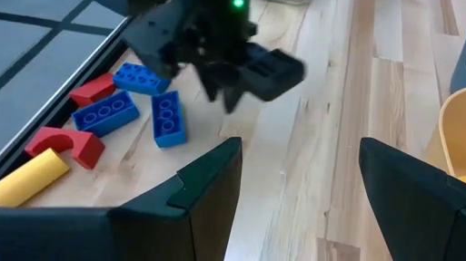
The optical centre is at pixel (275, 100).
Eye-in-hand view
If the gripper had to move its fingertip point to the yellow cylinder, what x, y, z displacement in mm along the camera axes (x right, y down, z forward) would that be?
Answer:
(-251, 60, 171)
